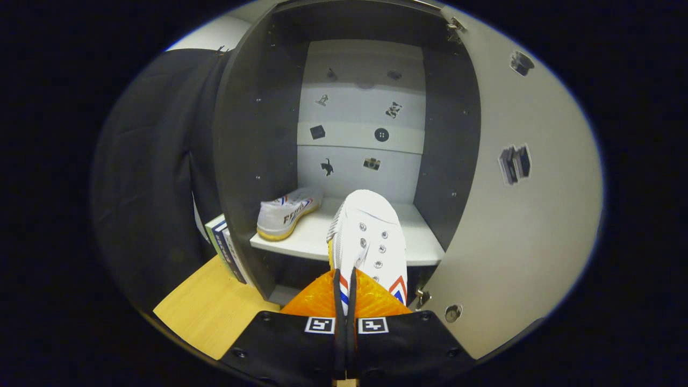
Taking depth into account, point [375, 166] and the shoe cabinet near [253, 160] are 12.0 inches apart.
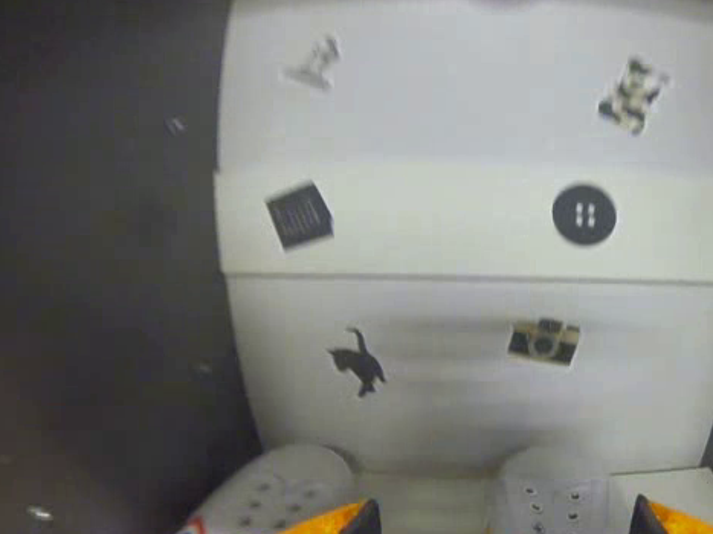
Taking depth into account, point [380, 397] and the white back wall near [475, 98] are 8.8 inches apart.
